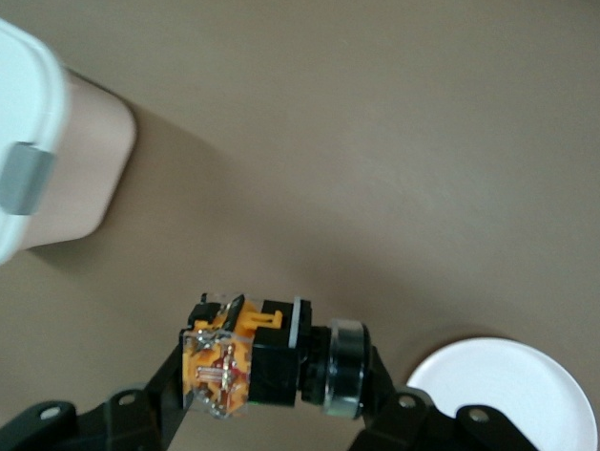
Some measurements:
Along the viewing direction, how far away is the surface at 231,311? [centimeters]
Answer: 13.5 centimetres.
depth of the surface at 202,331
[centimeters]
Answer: 12.7 centimetres.
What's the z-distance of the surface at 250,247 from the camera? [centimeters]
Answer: 45.0 centimetres.
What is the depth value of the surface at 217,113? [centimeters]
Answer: 45.5 centimetres.
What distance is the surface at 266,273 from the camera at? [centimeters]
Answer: 44.6 centimetres.
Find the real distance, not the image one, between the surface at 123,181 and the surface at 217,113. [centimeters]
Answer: 15.8 centimetres.
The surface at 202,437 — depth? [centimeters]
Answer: 47.1 centimetres.
